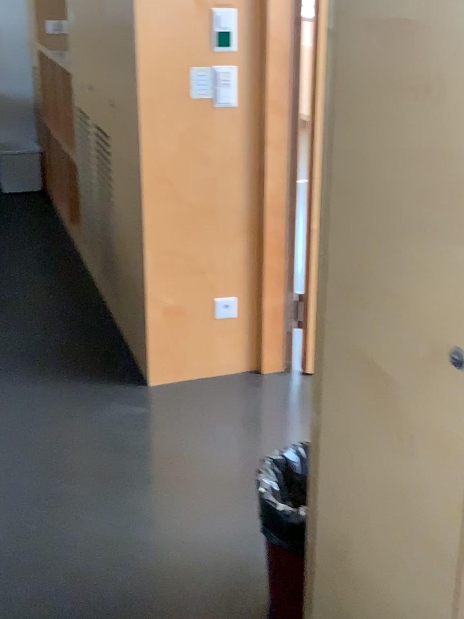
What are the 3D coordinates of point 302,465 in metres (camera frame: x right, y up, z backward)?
(0.16, -0.35, -1.92)

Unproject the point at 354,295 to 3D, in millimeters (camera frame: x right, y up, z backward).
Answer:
(220, 24, -1530)

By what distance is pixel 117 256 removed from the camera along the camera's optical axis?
3.68 metres

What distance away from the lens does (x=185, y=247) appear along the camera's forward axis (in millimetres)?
3313

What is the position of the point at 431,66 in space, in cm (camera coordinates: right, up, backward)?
(28, 35, -120)

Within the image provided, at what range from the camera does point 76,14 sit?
4195 mm

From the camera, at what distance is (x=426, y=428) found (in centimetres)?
133

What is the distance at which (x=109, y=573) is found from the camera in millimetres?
2392

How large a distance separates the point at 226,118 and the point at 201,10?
15.6 inches

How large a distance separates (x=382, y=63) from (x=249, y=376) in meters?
2.33

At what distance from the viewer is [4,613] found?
2253 millimetres

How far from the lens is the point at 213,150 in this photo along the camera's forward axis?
10.5 ft

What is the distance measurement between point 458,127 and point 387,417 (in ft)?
1.78

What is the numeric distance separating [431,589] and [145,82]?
2.17m

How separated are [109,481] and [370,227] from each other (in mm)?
1656

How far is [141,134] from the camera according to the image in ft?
10.2

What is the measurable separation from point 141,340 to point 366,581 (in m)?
1.94

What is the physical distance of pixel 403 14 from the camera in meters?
1.26
